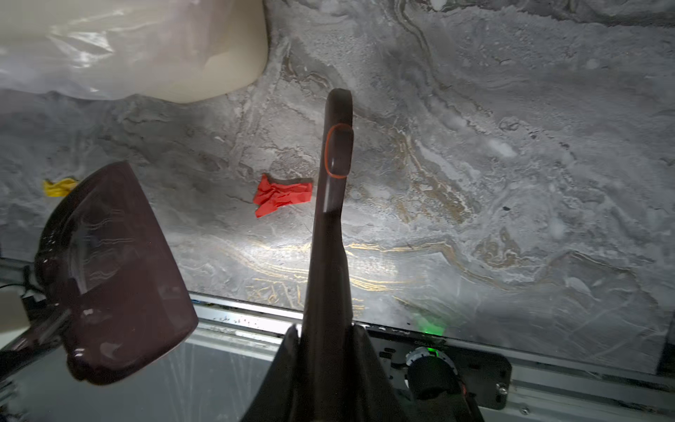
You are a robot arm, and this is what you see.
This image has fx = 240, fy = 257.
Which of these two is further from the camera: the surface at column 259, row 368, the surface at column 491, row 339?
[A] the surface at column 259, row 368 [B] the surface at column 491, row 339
[A] the surface at column 259, row 368
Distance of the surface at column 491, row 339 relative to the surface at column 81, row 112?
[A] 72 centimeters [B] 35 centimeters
[A] 72 centimeters
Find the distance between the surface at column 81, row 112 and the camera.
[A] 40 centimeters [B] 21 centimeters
[A] 40 centimeters
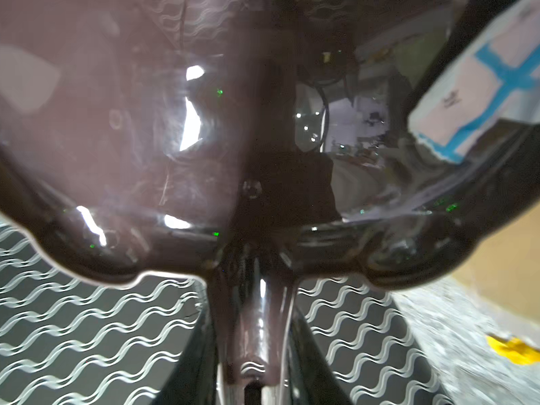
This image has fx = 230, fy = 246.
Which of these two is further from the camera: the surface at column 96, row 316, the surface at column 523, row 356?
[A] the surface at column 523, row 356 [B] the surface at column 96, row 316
[B] the surface at column 96, row 316
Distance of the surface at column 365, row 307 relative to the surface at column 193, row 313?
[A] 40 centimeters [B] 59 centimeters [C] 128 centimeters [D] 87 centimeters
[A] 40 centimeters
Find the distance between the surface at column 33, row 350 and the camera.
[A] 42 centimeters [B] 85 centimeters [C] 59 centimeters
[A] 42 centimeters
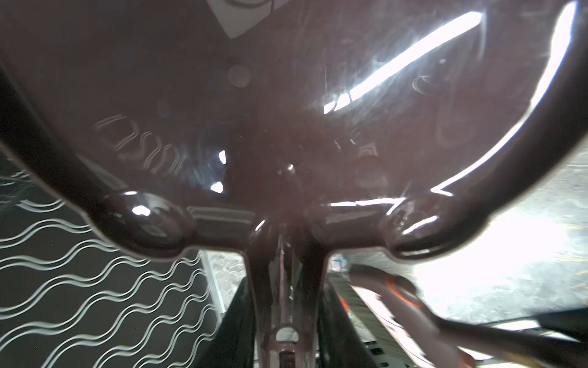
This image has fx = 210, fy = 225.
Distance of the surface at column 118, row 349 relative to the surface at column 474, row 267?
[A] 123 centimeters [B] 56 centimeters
[B] 56 centimeters
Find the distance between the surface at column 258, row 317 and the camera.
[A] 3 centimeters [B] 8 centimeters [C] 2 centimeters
[B] 8 centimeters
